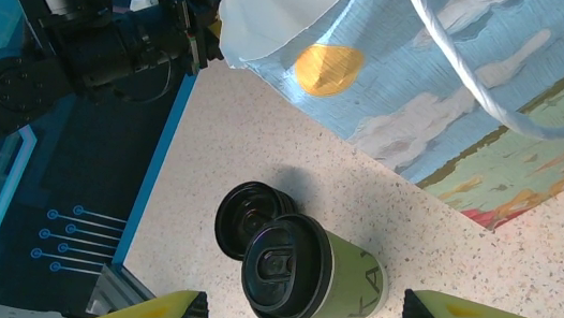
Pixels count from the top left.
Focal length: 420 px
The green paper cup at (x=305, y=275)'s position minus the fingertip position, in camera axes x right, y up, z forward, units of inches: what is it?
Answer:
(0.1, -2.1, 8.3)
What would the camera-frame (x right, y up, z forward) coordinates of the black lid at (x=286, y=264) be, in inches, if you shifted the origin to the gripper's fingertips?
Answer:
(-0.4, -2.0, 8.9)
